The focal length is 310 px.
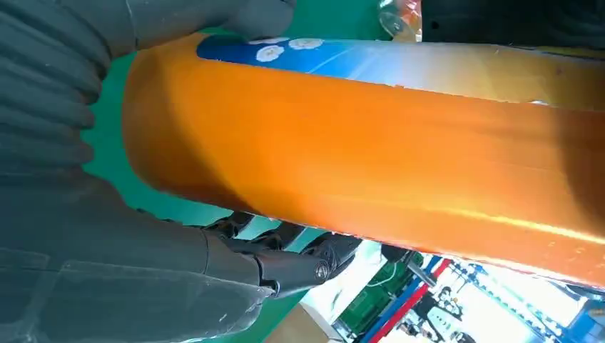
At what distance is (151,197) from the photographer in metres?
0.27

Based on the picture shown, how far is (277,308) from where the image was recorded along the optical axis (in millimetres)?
668

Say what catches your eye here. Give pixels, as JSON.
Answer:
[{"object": "bottle", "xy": [371, 150]}]

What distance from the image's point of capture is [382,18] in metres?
0.33

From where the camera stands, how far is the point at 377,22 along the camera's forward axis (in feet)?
1.09

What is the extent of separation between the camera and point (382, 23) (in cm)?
33.9

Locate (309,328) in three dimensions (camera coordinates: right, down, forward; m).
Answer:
(0.014, 0.360, 0.715)

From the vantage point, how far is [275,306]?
650 mm

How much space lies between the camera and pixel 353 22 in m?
0.31

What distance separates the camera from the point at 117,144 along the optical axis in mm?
219
